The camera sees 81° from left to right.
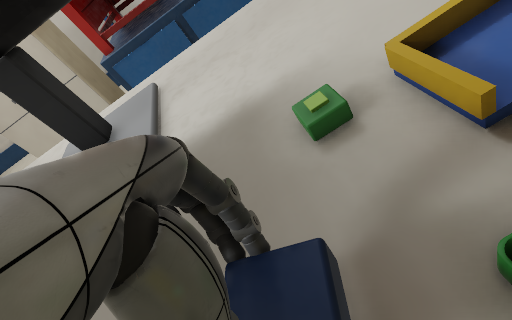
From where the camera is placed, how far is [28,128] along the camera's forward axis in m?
2.860

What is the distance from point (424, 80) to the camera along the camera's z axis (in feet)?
0.908

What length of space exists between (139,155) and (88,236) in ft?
0.129

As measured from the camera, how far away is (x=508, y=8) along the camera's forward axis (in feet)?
0.958

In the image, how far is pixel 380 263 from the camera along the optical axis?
0.218 metres

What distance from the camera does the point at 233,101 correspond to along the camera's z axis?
19.16 inches

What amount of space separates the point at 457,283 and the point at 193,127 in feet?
1.348

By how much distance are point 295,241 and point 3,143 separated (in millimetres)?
5353

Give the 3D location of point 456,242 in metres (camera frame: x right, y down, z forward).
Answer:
(0.135, 0.056, 0.202)

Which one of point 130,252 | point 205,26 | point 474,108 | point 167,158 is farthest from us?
point 205,26

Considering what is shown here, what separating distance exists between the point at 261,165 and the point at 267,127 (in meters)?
0.065

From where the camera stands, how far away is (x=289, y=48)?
19.81 inches

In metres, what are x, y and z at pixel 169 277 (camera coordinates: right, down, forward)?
(-0.023, 0.031, 0.080)

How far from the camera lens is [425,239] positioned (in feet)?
0.699

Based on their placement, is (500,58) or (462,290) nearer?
(462,290)

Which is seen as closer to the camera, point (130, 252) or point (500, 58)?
point (130, 252)

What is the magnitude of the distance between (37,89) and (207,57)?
332mm

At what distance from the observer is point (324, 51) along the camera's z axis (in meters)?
0.440

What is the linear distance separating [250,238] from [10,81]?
1.777 ft

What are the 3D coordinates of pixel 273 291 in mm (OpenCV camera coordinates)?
(10, 73, 167)

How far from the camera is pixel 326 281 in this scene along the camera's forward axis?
157 mm

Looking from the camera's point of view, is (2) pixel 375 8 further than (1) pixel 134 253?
Yes

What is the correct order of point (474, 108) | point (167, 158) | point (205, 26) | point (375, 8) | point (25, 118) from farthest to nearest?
1. point (25, 118)
2. point (205, 26)
3. point (375, 8)
4. point (474, 108)
5. point (167, 158)
